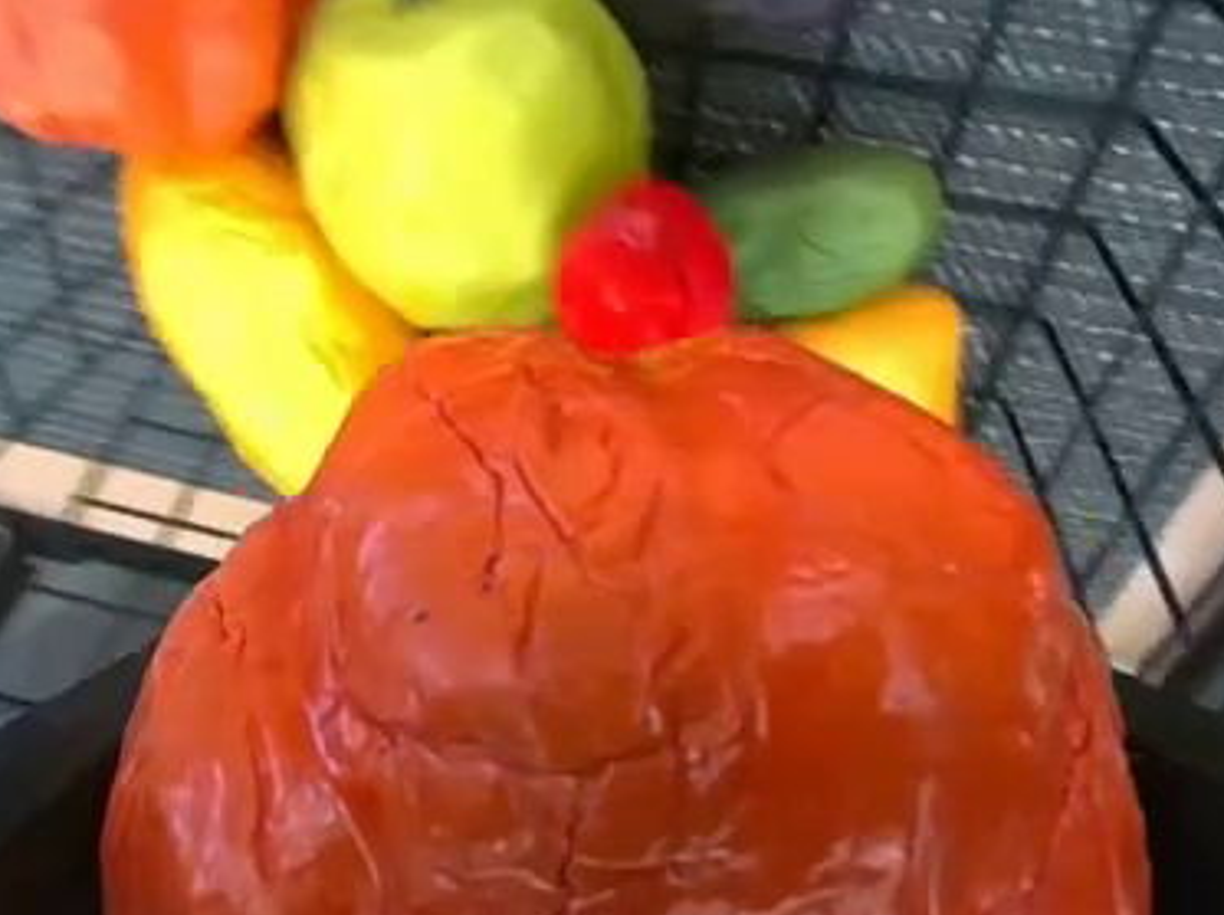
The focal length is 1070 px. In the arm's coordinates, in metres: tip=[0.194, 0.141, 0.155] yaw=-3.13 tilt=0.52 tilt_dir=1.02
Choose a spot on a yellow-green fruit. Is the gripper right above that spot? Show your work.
Yellow-green fruit: pixel (467, 80)
Spot straight below the gripper: (780, 15)
Offset right in the image ≈ -0.047 m
Offset up in the image ≈ 0.009 m, after correcting for the viewing angle (in raw pixels, the point is below the landing spot)
Image right, in the arm's axes = (cos(yaw), sin(yaw)) = (cos(-3.13), sin(-3.13)) = (-1.000, -0.012)
Image up, in the arm's axes = (-sin(yaw), cos(yaw)) = (0.012, -1.000)
Move = offset right × image right + offset up × image up = -0.047 × (-1.000, -0.012) + 0.009 × (0.012, -1.000) = (0.047, -0.008) m
Goal = tip + move = (0.194, 0.141) + (0.047, -0.008) = (0.241, 0.133) m
Distance to move = √(0.047² + (-0.008)²) = 0.048 m
Lined up (within 0.02 m)? 0.048 ≥ 0.02, so no
